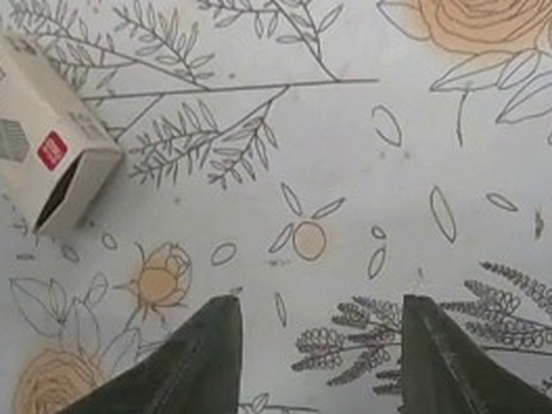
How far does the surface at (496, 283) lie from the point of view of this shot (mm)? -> ~174 mm
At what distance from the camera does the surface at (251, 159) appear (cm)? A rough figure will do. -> ~21 cm
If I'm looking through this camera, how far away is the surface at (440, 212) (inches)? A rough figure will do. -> ~7 in
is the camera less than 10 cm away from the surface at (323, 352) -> no
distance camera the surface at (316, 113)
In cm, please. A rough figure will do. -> ~20 cm
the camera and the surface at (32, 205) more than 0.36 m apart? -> no
